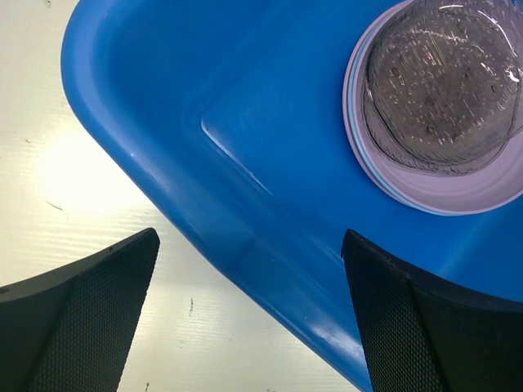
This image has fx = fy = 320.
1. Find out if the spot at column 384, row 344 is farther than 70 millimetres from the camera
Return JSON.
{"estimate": true}
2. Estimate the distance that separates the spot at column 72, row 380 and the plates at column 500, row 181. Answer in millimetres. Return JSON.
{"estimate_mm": 350}
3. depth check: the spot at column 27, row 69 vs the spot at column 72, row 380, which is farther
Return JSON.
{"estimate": "spot at column 27, row 69"}
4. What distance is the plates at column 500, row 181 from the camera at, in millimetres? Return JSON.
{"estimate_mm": 294}
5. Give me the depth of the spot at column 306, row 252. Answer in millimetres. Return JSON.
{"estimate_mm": 303}
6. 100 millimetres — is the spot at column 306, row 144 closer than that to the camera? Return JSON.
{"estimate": false}
